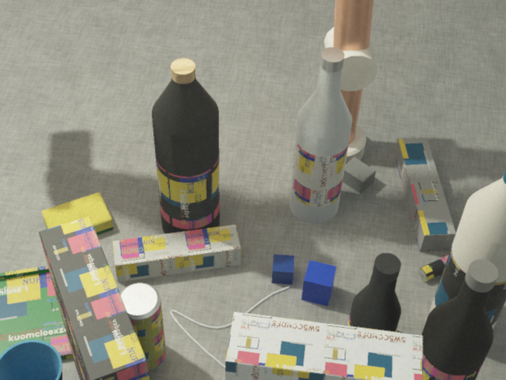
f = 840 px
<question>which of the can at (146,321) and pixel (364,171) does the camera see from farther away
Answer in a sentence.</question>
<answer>Checking the can at (146,321) against pixel (364,171), the farther from the camera turns out to be pixel (364,171).</answer>
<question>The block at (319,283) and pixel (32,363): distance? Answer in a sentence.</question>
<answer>The segment joining the block at (319,283) and pixel (32,363) has a length of 1.3 feet.</answer>
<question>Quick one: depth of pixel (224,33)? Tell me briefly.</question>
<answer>The camera's distance to pixel (224,33) comes out to 5.2 feet.</answer>
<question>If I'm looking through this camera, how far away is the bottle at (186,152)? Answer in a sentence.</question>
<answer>Looking through the camera, the bottle at (186,152) is about 3.6 feet away.</answer>
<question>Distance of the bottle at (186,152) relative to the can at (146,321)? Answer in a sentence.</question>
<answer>In the real scene, the can at (146,321) and the bottle at (186,152) are separated by 0.7 feet, point to point.</answer>
